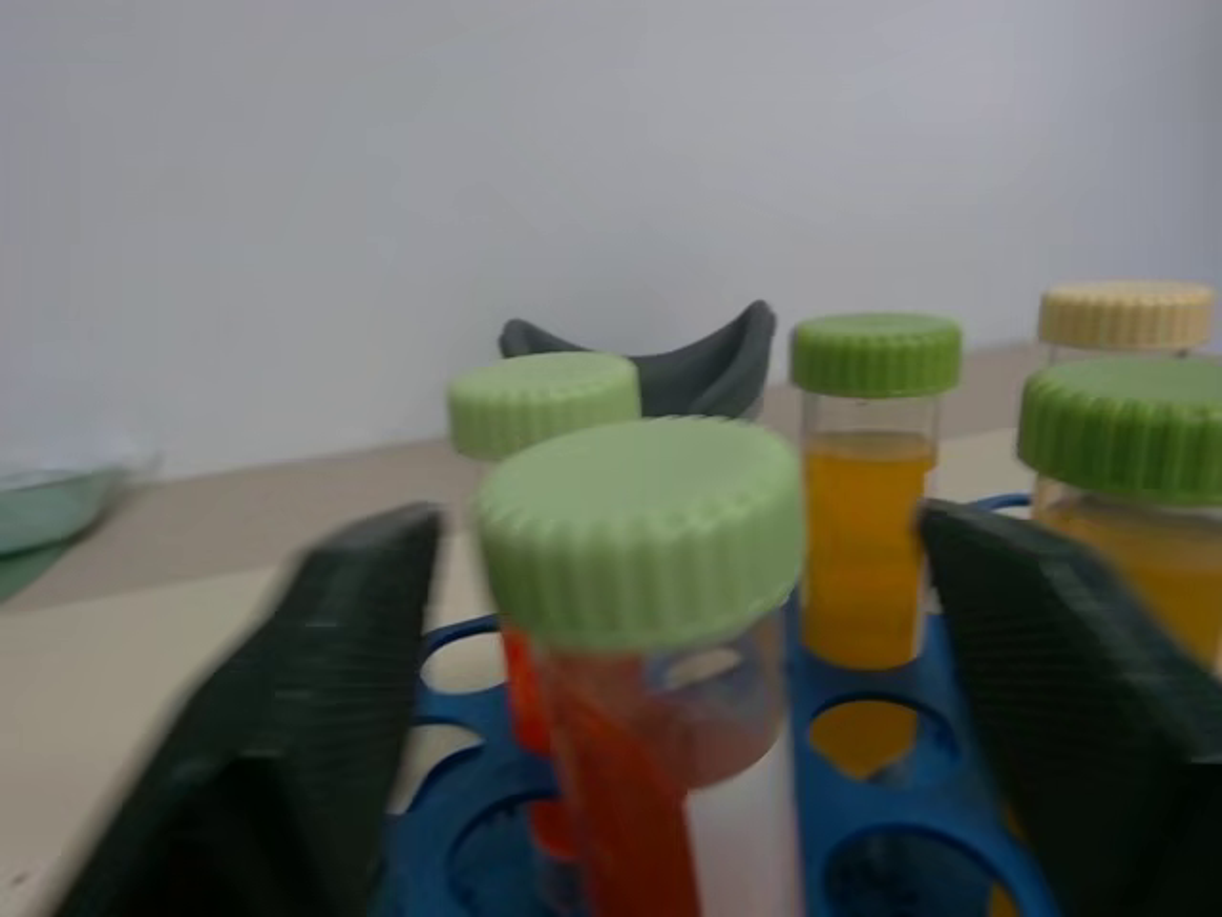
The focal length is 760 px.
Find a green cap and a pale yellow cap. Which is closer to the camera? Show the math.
Green cap: pixel (638, 535), depth ≈ 6.6 cm
Pale yellow cap: pixel (1114, 314), depth ≈ 16.7 cm
Comparison: 6.6 < 16.7
Closer to the camera: green cap
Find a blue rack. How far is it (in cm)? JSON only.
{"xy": [464, 839], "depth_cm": 13.1}
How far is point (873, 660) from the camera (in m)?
0.167
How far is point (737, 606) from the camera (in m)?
0.071
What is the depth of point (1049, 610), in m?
0.073
